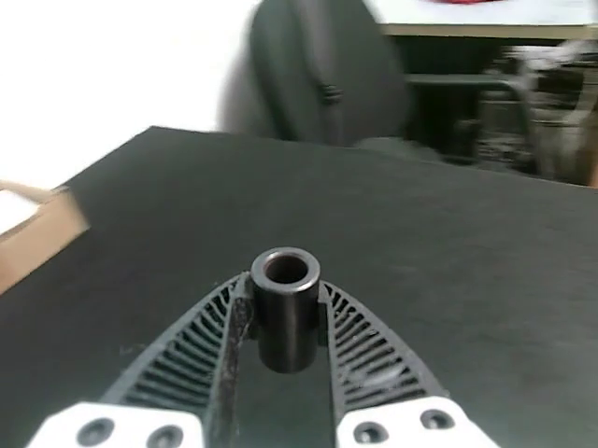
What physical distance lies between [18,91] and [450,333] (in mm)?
542

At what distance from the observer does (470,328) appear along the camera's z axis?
1.020 ft

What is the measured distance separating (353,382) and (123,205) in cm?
45.2

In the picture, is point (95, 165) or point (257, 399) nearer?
point (257, 399)

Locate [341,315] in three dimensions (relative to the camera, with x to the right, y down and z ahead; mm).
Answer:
(12, 26, 111)

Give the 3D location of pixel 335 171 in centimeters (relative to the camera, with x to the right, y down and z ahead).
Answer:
(4.9, -5.4, 49.1)

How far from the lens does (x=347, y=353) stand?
9.7cm

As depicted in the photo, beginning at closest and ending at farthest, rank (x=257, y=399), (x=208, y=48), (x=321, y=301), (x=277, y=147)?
(x=321, y=301)
(x=257, y=399)
(x=277, y=147)
(x=208, y=48)

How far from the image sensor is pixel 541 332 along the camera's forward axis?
303 millimetres

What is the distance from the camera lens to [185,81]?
28.14 inches

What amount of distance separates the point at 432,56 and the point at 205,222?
94.7cm

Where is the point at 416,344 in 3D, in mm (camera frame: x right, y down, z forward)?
(88, 91, 305)

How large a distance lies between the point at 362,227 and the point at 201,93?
0.47 m

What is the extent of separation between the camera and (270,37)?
2.302ft

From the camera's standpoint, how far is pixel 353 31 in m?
0.83

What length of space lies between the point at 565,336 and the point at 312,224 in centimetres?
22.4

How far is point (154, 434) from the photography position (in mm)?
72

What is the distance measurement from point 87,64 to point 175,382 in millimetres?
595

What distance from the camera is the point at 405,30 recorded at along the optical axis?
1060mm

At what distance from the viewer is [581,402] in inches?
10.32

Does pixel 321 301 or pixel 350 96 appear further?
pixel 350 96

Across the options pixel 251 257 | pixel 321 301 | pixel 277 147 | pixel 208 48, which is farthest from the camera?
pixel 208 48
